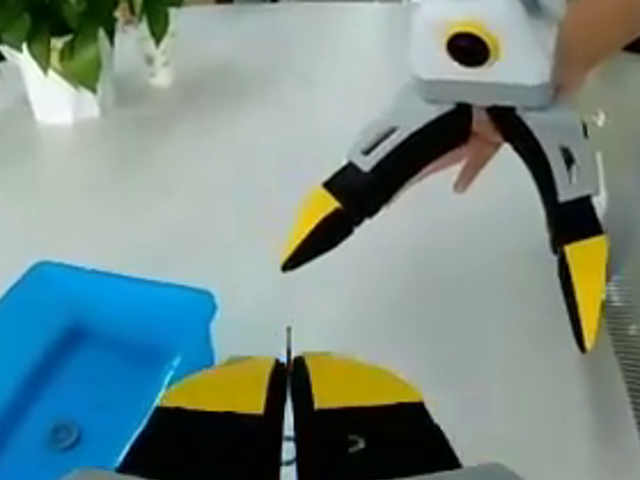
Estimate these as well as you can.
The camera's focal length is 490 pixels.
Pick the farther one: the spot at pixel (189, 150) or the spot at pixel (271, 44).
the spot at pixel (271, 44)
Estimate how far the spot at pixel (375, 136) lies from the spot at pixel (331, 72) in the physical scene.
56.0 centimeters
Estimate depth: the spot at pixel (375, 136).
26.5 centimeters
